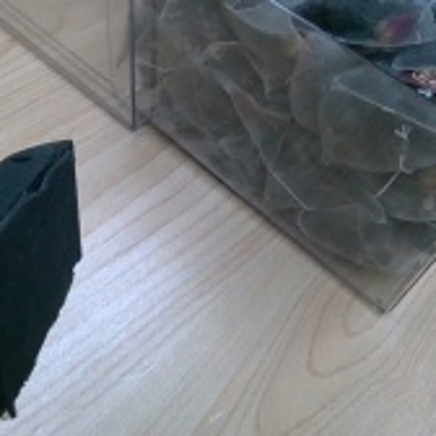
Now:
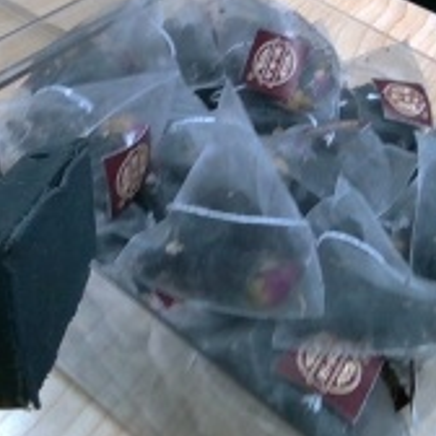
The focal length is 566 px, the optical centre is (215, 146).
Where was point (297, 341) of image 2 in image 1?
[411, 67]
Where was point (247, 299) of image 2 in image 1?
[374, 36]
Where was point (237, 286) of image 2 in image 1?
[367, 26]
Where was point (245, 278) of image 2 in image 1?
[373, 20]
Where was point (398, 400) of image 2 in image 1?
out of view
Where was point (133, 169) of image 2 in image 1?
out of view
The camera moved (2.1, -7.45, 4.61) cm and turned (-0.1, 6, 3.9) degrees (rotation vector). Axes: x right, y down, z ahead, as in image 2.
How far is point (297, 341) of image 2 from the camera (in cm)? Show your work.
Same point in image 1: (411, 67)
Lens distortion: small
Without the rotation = (411, 67) rotated by (0.1, -6, -3.9) degrees = (341, 58)
Disparity in y = 58 - 341 = -283 px
Pixels from centre = 58 - 146 = -88 px
Depth = (focal length * move down - pixels from centre * move ahead) / disparity = (566 * (-7.45) - (-88) * 4.61) / (-283) = (-4216.7 - (-405.68)) / (-283) = -3811.02 / (-283) = 13.5 cm
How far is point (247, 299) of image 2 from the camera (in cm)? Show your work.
Same point in image 1: (374, 36)
Lens distortion: small
Without the rotation = (374, 36) rotated by (0.1, -6, -3.9) degrees = (304, 29)
Disparity in y = 29 - 299 = -270 px
Pixels from centre = 29 - 146 = -117 px
Depth = (focal length * move down - pixels from centre * move ahead) / disparity = (566 * (-7.45) - (-117) * 4.61) / (-270) = (-4216.7 - (-539.37)) / (-270) = -3677.33 / (-270) = 13.6 cm
